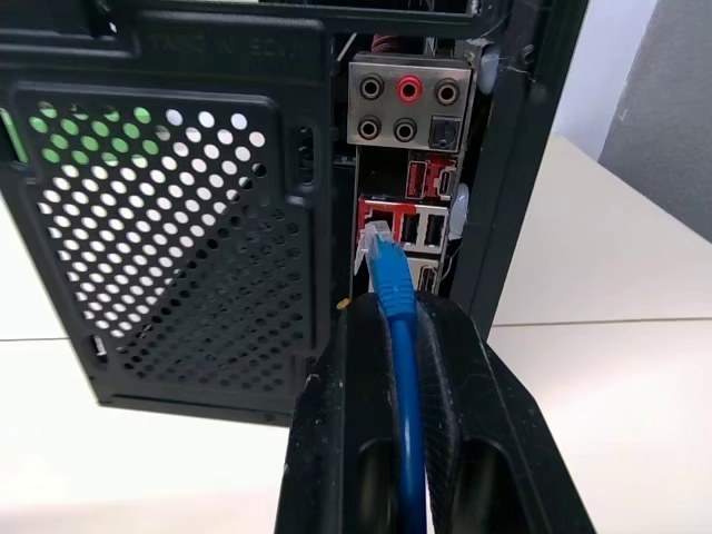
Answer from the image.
Question: What's the z-distance of pixel (257, 156) from the camera?
Answer: Looks like 0.148m.

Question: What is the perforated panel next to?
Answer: A column of ports

Question: I'd like the distance from the camera to pixel (198, 89).
Answer: Its depth is about 0.137m.

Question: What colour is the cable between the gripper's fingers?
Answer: The cable is blue.

Question: Verify: pixel (675, 112) has smaller depth from the camera than the red port block @ (392, 220). True or false?
Answer: False.

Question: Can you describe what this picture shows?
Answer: A gripper holds a network cable up to the ports on the back of a black computer case standing on a pale surface.

Question: Camera distance of pixel (52, 69)?
Answer: Depth: 0.136m.

